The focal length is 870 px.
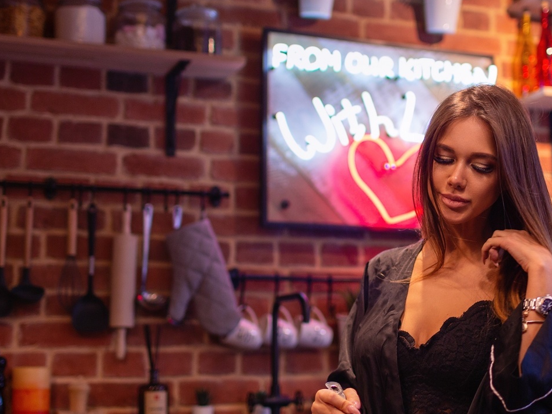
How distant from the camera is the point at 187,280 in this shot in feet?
9.03

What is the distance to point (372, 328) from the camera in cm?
171

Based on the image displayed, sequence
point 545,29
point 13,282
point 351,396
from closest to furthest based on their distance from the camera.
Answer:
1. point 351,396
2. point 13,282
3. point 545,29

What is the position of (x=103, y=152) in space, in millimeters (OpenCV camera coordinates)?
(-556, -176, 2852)

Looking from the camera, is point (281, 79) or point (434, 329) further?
point (281, 79)

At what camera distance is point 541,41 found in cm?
324

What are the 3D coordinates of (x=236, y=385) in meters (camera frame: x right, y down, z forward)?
(-0.13, 0.59, 2.89)

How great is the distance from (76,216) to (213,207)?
1.46ft

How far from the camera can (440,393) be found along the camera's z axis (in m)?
1.59

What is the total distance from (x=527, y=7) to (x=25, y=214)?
202 cm

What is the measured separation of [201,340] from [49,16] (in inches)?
45.9

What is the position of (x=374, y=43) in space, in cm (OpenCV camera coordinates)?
(36, -60, 314)

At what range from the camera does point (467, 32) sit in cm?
334

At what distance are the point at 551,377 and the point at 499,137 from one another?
0.46 m

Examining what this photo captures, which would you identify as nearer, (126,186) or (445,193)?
(445,193)

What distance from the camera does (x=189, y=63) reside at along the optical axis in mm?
2769

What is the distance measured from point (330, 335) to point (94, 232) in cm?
84

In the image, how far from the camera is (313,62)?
306cm

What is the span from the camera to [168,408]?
276cm

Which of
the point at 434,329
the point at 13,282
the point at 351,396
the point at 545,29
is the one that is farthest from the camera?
the point at 545,29

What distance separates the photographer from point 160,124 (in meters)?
2.92

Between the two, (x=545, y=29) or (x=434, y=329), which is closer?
(x=434, y=329)

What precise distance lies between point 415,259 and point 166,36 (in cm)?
150
